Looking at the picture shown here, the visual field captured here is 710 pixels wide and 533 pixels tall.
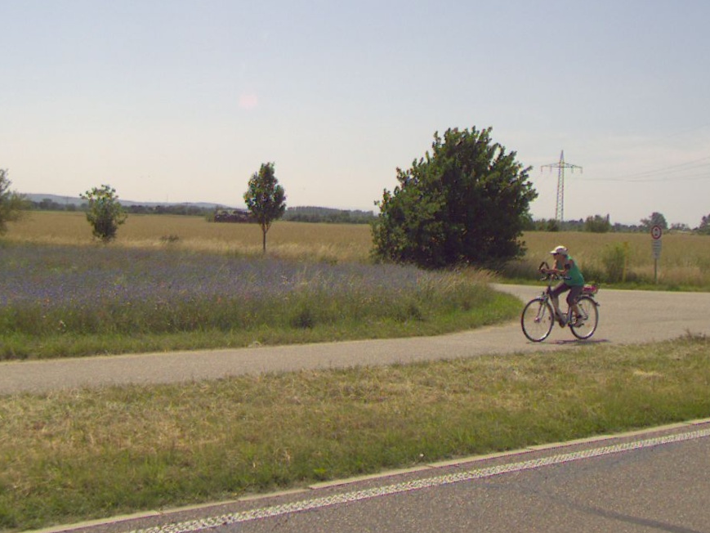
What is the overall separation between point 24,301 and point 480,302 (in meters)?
9.78

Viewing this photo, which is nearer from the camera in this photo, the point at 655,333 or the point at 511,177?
the point at 655,333

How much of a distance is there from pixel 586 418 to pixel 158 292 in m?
7.85

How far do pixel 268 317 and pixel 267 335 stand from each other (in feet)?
4.03

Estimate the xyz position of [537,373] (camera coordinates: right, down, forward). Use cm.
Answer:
(207, 118, 959)

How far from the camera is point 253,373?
28.5ft

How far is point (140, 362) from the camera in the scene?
9.66 metres

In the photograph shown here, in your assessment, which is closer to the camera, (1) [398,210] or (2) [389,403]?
(2) [389,403]

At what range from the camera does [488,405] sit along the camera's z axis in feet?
23.6

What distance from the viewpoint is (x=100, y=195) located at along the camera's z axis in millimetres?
45359

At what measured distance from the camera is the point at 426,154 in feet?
127

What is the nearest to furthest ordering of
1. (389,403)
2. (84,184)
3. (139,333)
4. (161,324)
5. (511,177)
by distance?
(389,403) → (139,333) → (161,324) → (511,177) → (84,184)

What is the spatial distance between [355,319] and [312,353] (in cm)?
334

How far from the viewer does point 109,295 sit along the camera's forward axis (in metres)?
12.6

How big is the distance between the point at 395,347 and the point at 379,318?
312 cm

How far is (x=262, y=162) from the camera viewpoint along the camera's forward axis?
41.7 metres

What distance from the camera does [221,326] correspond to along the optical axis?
1272 centimetres

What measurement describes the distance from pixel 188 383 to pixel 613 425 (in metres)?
3.89

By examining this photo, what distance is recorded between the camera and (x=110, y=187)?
1758 inches

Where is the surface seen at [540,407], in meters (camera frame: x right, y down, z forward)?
(1.59, 1.17, 7.25)

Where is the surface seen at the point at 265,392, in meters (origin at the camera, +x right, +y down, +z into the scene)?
(-0.88, 1.16, 7.70)

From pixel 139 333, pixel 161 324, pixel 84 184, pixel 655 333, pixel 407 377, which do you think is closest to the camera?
pixel 407 377

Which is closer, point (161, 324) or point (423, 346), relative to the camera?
point (423, 346)
